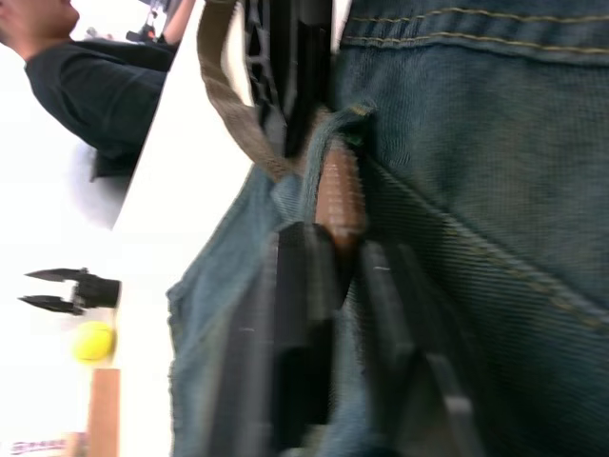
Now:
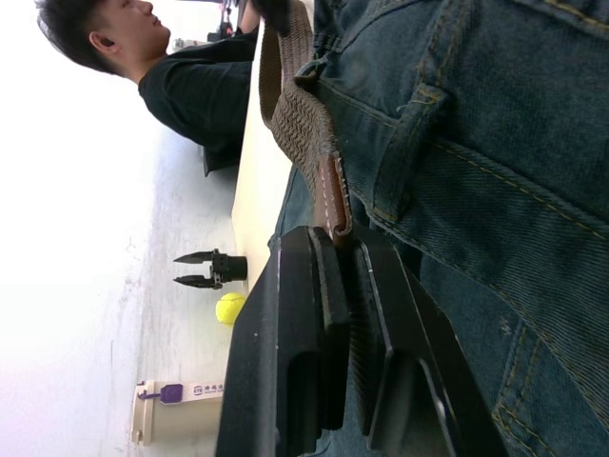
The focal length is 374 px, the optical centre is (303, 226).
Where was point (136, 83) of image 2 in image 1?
[23, 58]
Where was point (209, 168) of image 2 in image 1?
[98, 173]
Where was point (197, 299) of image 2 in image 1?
[46, 326]
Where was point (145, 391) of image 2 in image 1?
out of view
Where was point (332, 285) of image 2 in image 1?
on the gripper
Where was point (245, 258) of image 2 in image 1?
[118, 283]
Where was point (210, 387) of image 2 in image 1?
[37, 444]
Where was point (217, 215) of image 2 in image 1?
[96, 227]
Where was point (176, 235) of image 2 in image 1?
[37, 244]
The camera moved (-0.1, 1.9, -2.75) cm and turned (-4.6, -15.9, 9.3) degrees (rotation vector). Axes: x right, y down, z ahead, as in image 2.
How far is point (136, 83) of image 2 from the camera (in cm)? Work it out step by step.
Match in image 1: (23, 58)
Lens distortion: small
With the camera's turn undone = (23, 58) rotated by (4.6, 15.9, -9.3) degrees = (132, 85)
Shift in x = 132 - 136 = -4 px, too small to triangulate
Depth ~ 98.5 cm
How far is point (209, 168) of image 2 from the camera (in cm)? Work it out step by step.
Match in image 1: (98, 173)
Lens distortion: small
With the camera's turn undone = (98, 173) rotated by (4.6, 15.9, -9.3) degrees = (209, 172)
Shift in y = 172 - 168 = 4 px, too small to triangulate
Depth ~ 100.7 cm
